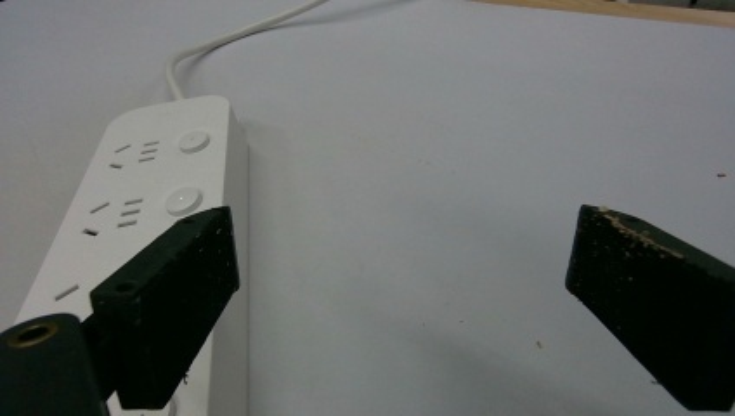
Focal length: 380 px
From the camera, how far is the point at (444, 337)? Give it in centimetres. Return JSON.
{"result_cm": 13.9}
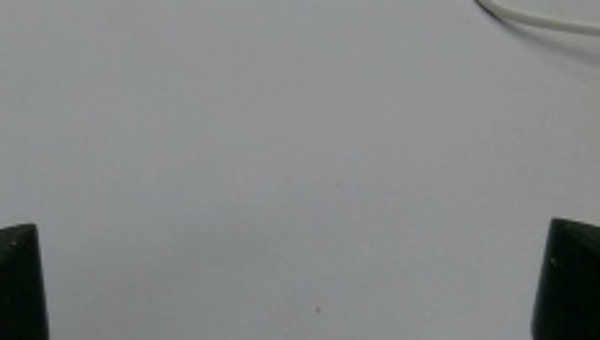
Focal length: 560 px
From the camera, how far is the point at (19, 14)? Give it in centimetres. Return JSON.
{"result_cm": 33.0}
